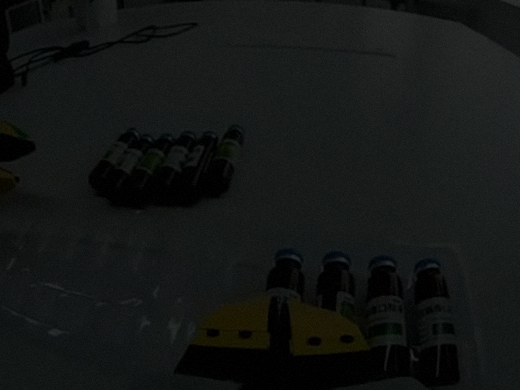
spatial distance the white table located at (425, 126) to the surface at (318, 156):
0.129 m.
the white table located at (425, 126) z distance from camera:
0.280 m.
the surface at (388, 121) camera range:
0.288 m.
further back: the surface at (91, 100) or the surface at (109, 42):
The surface at (109, 42).
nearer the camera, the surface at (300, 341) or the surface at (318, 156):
The surface at (300, 341).
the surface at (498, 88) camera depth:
0.374 m.
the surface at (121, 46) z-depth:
0.529 m.
